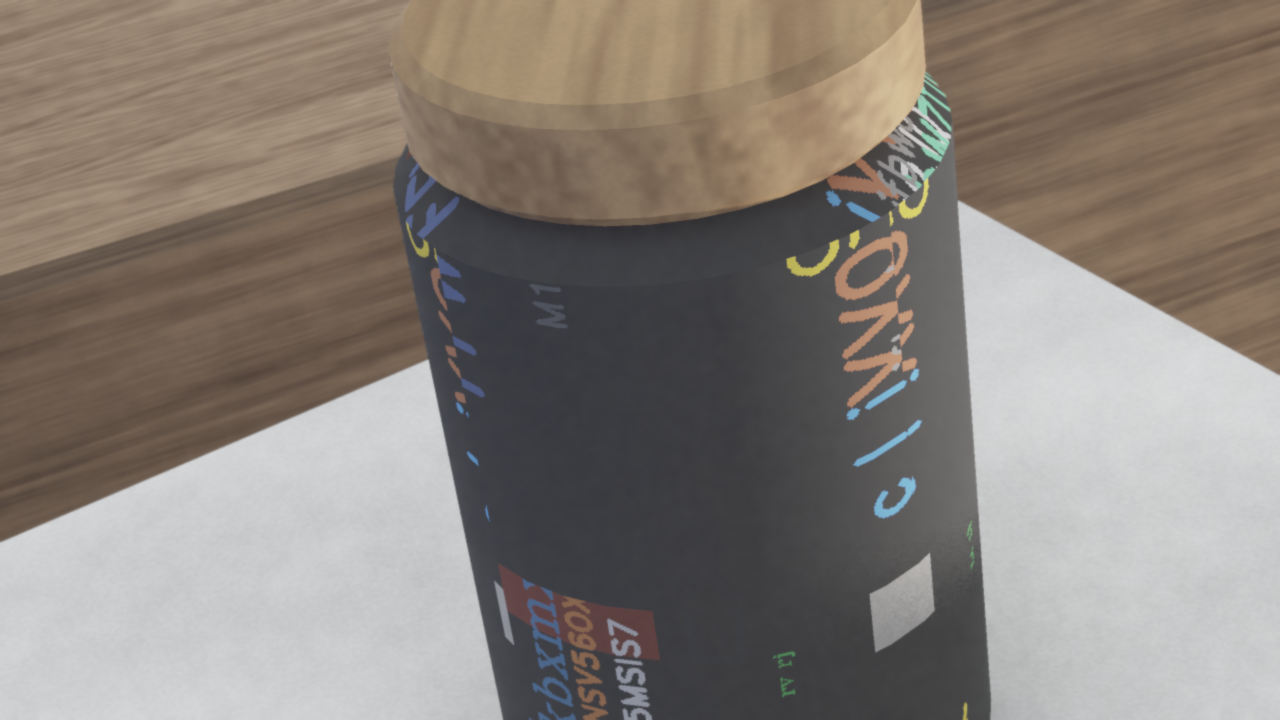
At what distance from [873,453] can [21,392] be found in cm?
59.7

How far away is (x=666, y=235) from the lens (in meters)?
0.267

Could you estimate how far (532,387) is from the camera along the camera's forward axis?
279 millimetres

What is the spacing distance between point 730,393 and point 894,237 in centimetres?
2.6

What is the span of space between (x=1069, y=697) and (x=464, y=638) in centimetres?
9.4

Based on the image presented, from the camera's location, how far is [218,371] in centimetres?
85.8

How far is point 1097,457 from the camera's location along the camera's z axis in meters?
0.395

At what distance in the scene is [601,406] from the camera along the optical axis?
276 mm

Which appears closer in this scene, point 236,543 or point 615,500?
point 615,500

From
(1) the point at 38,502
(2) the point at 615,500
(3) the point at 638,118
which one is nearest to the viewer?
(3) the point at 638,118

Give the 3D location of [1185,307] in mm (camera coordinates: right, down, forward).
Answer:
(231, -22, 1023)

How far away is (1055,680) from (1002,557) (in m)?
0.031

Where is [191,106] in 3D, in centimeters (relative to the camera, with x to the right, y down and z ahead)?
(-66.5, -37.6, 358.0)

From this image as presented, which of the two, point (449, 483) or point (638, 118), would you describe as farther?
point (449, 483)

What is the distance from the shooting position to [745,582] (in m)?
0.288

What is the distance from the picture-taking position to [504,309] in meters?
0.275

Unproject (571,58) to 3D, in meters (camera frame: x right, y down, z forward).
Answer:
(-0.008, -0.034, 0.271)

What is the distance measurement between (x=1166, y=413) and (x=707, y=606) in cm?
14.0

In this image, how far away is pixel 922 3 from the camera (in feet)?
3.027

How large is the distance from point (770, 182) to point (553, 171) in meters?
0.024

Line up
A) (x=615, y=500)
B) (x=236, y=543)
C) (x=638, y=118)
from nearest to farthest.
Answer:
(x=638, y=118) → (x=615, y=500) → (x=236, y=543)

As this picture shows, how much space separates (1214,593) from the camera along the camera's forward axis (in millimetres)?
361

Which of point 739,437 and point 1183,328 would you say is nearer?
point 739,437
